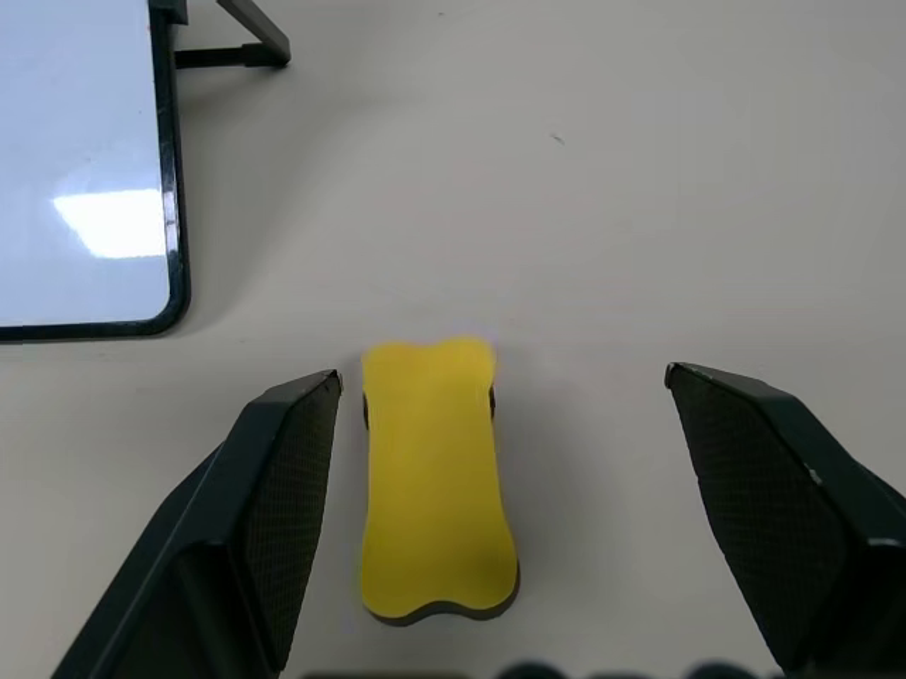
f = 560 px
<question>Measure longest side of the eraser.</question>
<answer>2.2 inches</answer>
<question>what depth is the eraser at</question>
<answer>4.6 inches</answer>
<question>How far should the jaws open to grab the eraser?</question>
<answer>1.1 inches</answer>
